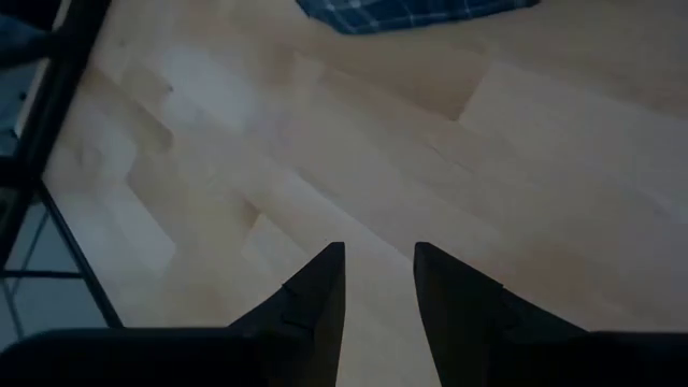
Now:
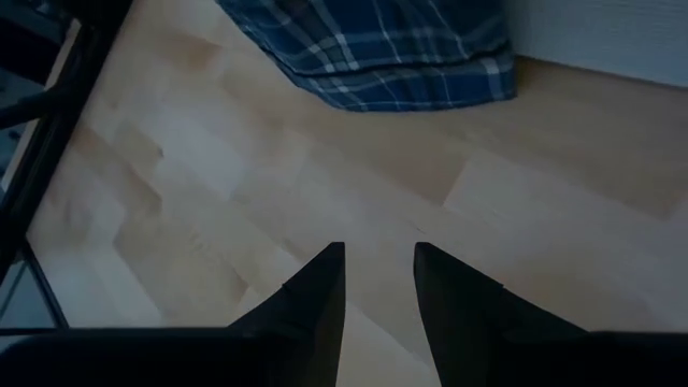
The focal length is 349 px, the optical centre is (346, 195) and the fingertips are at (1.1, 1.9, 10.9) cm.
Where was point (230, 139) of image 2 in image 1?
[240, 71]
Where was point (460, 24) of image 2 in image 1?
out of view
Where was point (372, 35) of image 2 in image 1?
out of view
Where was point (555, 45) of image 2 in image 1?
out of view
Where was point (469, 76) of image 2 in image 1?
out of view
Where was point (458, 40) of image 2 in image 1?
out of view
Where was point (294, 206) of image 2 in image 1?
[306, 135]
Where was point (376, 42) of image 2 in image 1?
out of view
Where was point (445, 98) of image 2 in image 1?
[463, 5]
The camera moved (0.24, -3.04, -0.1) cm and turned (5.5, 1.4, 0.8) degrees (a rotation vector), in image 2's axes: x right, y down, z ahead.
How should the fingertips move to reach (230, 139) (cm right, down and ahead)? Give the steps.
In image 1: (240, 71)
Lens distortion: small
With the camera's turn undone = (240, 71) rotated by (-5.5, -1.4, -0.8) degrees = (232, 108)
Shift in y = 108 - 139 = -31 px
Pixels from centre = 108 - 195 = -87 px
Depth = (focal length · move down - pixels from centre · move ahead) / shift = (349 · (-3.04) - (-87) · (-0.1)) / (-31) = (-1060.96 - 8.7) / (-31) = -1069.66 / (-31) = 34.5 cm
Right of the camera = (x - centre x) · depth / focal length = (230 - 346) · 34.5 / 349 = -11.5 cm
Down from the camera = (y - centre y) · depth / focal length = (139 - 195) · 34.5 / 349 = -5.5 cm
From the fingertips = (right, down, depth) - fingertips = (-11.5, -5.5, 34.5) - (1.1, 1.9, 10.9) = (-12.6, -7.4, 23.6) cm
Between the fingers? no
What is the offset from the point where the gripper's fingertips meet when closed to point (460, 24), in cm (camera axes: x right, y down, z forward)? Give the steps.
In image 1: out of view, so can't triangulate
Depth by eye ≈ 16.7 cm
Right of the camera = (x - centre x) · depth / focal length = (460 - 346) · 16.7 / 349 = 5.5 cm
Down from the camera = (y - centre y) · depth / focal length = (24 - 195) · 16.7 / 349 = -8.2 cm
From the fingertips = (right, down, depth) - fingertips = (5.5, -8.2, 16.7) - (1.1, 1.9, 10.9) = (4.4, -10.1, 5.8) cm
Between the fingers? no
